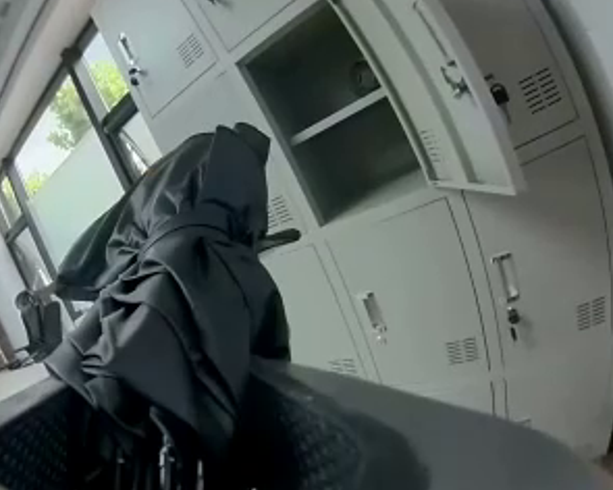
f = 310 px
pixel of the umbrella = (177, 310)
